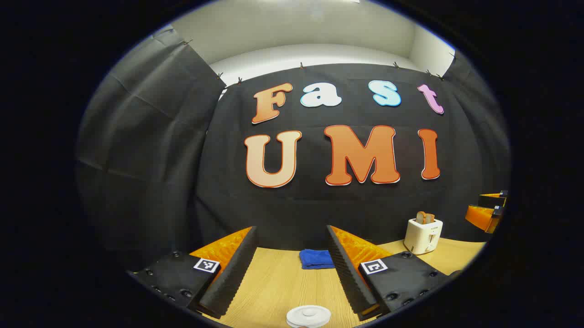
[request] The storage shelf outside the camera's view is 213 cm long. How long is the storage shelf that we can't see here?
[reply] The storage shelf is 213 cm long.
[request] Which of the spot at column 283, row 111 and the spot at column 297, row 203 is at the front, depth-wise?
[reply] the spot at column 297, row 203
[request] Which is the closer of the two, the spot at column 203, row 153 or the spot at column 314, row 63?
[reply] the spot at column 203, row 153
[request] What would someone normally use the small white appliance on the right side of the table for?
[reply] It is normally used for toasting slices of bread.
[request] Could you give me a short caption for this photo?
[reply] Robot gripper facing a "Fast UMI" sign
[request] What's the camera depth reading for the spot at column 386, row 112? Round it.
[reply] 0.65 m
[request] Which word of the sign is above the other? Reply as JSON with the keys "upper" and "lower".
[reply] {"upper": "Fast", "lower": "UMI"}
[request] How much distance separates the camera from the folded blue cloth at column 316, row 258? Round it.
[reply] 0.51 m
